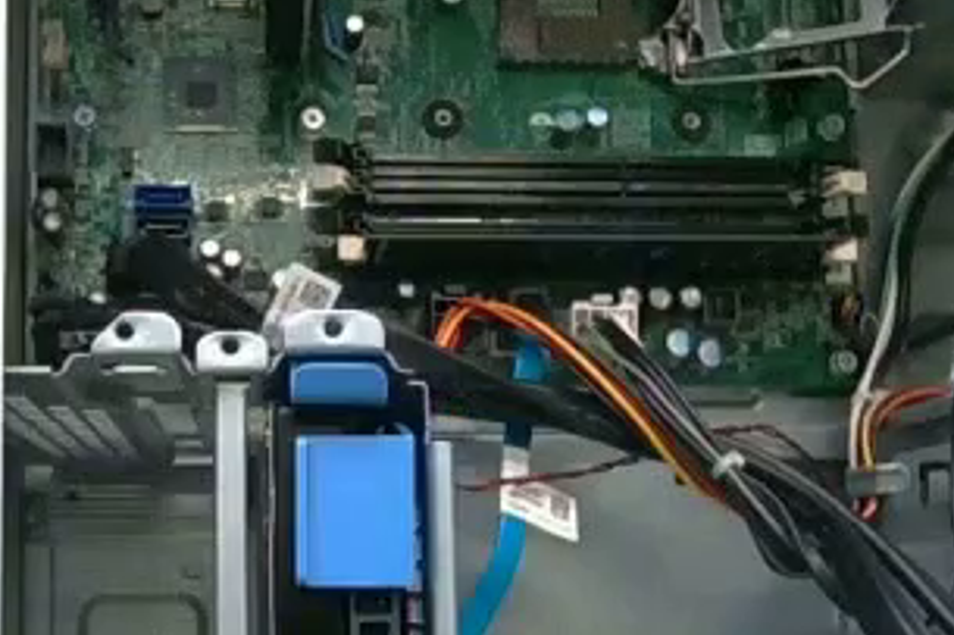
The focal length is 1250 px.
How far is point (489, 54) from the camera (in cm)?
37.0
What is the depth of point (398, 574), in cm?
21.4
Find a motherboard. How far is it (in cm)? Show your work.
Location: (370, 48)
Endpoints: (35, 57), (814, 57)
Apparent size = 814 - 35 = 779 px
Real size ≈ 23.0 cm
Distance from the camera = focal length * real size / apparent size = 1250 * 23.0 / 779 = 36.9 cm
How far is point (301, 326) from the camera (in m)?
0.215
